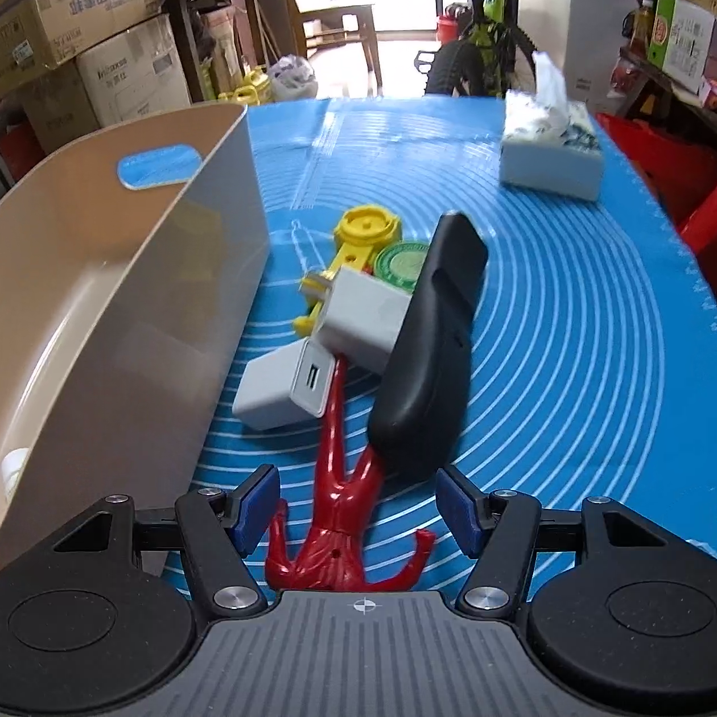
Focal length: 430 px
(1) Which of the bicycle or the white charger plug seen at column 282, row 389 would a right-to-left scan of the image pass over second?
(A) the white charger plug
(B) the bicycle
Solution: (A)
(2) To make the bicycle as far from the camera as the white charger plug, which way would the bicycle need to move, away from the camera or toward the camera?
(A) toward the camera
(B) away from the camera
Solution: (A)
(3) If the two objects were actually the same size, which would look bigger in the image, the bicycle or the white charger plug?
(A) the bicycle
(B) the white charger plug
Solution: (B)
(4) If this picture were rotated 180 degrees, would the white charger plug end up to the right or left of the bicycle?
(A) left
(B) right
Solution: (B)
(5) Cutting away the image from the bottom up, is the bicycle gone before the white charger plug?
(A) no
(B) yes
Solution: (A)
